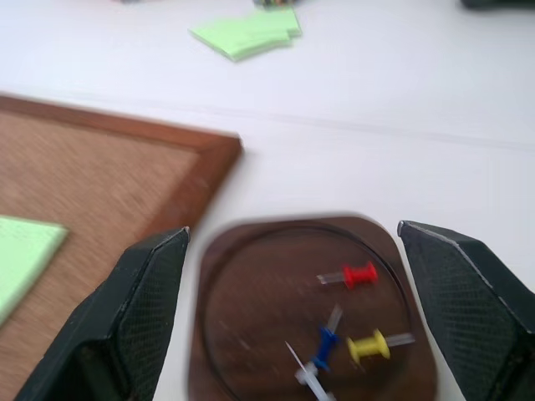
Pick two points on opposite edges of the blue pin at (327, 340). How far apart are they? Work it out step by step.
True size ≈ 2.5 cm
Endpoints: (320, 368), (338, 305)
Size in the image = sqrt((338 - 320)^2 + (368 - 305)^2) = 66 px
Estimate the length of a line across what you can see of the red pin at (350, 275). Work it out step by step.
True size ≈ 2.4 cm
Endpoints: (322, 284), (374, 268)
Size in the image = sqrt((374 - 322)^2 + (284 - 268)^2) = 54 px
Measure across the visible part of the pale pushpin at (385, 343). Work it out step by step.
True size ≈ 2.5 cm
Endpoints: (349, 350), (414, 339)
Size in the image = sqrt((414 - 349)^2 + (350 - 339)^2) = 66 px
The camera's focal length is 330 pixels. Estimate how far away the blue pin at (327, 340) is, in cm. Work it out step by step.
Distance from the camera = focal length * true size / size in the image = 330 * 2.5 / 66 = 12.5 cm
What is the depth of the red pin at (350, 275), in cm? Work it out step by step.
Distance from the camera = focal length * true size / size in the image = 330 * 2.4 / 54 = 14.7 cm
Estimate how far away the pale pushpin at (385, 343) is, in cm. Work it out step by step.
Distance from the camera = focal length * true size / size in the image = 330 * 2.5 / 66 = 12.5 cm
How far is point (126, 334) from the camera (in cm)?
6.1
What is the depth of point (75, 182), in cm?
19.6
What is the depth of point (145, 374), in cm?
6.8
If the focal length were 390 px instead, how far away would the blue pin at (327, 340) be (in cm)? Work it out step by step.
Distance from the camera = focal length * true size / size in the image = 390 * 2.5 / 66 = 14.8 cm
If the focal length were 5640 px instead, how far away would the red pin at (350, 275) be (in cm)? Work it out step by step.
Distance from the camera = focal length * true size / size in the image = 5640 * 2.4 / 54 = 250.7 cm
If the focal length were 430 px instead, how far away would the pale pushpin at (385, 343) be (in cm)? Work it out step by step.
Distance from the camera = focal length * true size / size in the image = 430 * 2.5 / 66 = 16.3 cm
